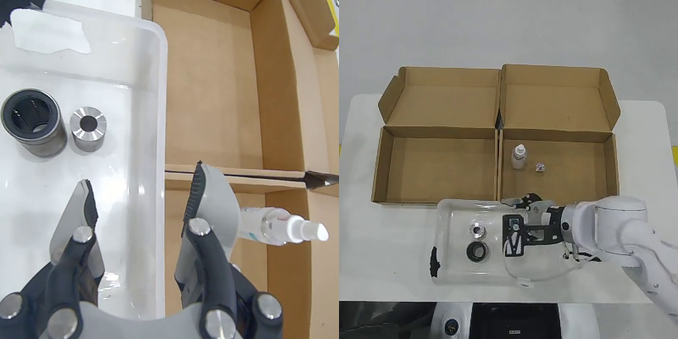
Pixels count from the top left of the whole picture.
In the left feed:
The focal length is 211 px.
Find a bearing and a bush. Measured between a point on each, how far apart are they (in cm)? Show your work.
Bearing: at (31, 123), depth ≈ 23.5 cm
Bush: at (89, 128), depth ≈ 22.8 cm
Offset in the image plane ≈ 6.8 cm
Depth offset = 23.5 - 22.8 = 0.7 cm
Straight-line distance = sqrt(offset in the image plane^2 + depth offset^2) = sqrt(6.8^2 + 0.7^2) = 6.8 cm
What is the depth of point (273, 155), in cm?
31.8
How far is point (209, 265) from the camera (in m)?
0.07
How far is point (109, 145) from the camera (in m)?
0.28
